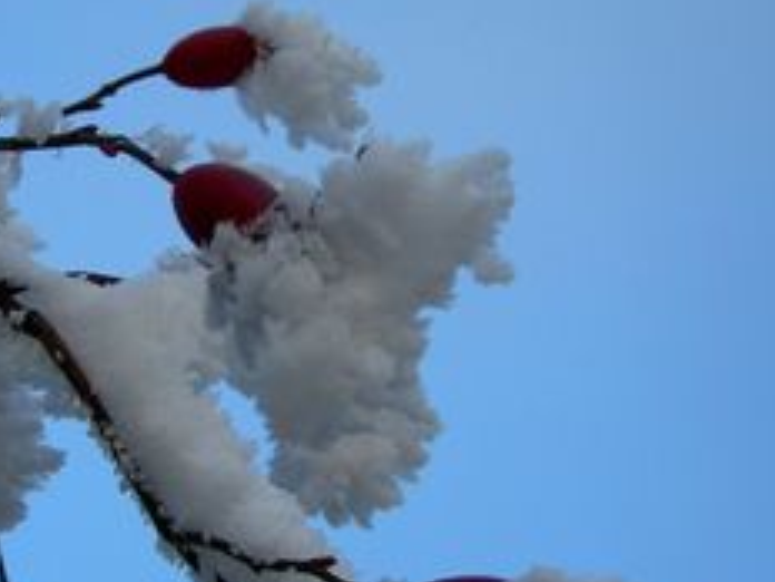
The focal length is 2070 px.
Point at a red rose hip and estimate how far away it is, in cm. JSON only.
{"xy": [218, 199], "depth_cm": 27.6}
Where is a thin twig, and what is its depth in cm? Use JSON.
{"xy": [115, 439], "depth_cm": 29.6}
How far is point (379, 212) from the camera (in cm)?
26.2
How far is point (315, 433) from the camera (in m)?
0.265
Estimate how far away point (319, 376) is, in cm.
26.1
